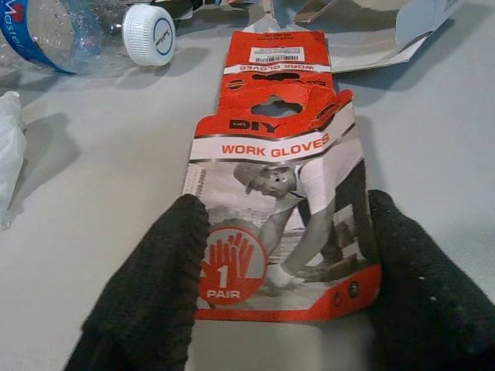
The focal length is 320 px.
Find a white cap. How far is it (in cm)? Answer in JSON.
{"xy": [151, 35], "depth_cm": 15.7}
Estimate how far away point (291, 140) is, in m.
0.12
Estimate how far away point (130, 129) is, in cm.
14.9
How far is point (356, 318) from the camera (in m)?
0.08
